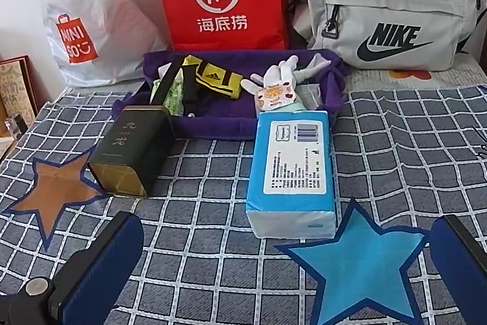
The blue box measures 0.087 metres across.
